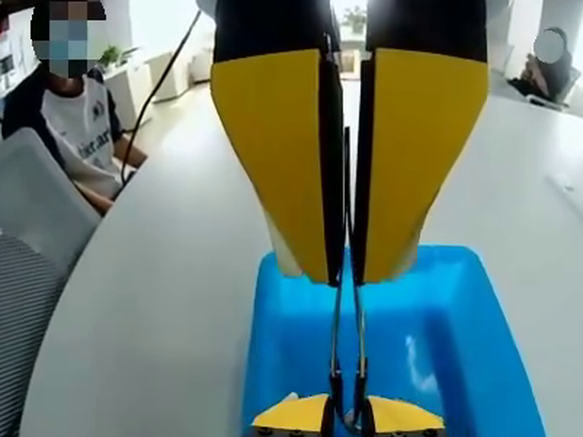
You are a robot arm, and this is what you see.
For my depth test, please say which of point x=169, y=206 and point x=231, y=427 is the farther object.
Point x=169, y=206
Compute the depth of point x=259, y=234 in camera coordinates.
26.2 cm
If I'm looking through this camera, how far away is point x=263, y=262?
16.0 cm
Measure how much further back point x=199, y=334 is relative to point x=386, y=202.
13.3 cm
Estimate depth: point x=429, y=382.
14.1 cm
